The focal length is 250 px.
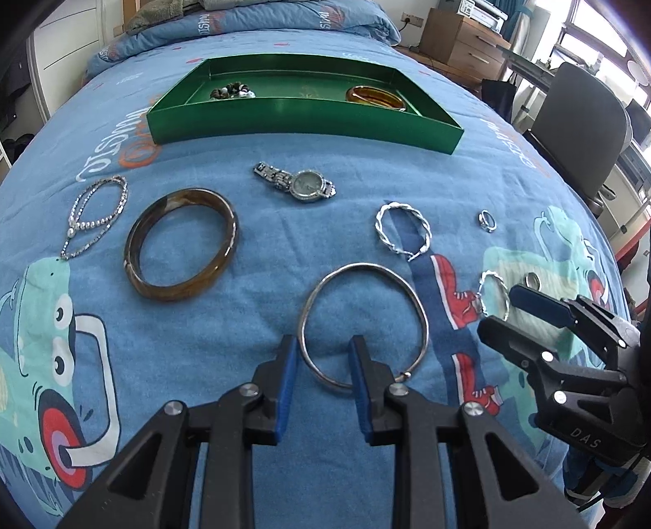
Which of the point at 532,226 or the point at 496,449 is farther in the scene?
the point at 532,226

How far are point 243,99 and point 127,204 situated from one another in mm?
121

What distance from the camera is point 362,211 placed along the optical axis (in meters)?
0.158

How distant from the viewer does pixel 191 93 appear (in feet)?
0.755

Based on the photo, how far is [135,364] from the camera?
9.8cm

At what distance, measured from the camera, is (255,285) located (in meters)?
0.127

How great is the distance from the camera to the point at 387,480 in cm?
8.6

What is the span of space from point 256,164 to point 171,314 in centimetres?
11.8

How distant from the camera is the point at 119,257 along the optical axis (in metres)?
0.123

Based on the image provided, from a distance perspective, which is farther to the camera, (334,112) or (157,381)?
(334,112)

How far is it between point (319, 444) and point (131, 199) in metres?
0.201

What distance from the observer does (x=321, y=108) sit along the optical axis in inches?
7.14

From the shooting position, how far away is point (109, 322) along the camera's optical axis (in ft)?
0.340

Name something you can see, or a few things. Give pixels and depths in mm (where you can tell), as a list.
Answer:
- amber bangle (374, 96)
- bead bracelet (232, 90)
- grey chair (574, 133)
- pearl chain (94, 216)
- thin silver bangle (417, 302)
- green tray (285, 122): 188 mm

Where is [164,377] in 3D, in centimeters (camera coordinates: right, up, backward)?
(-8.1, -5.6, -9.8)

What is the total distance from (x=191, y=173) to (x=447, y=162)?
0.752 feet

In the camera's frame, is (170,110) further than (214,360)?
Yes

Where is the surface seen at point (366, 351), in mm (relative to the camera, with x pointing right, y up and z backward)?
(17, -37, -102)
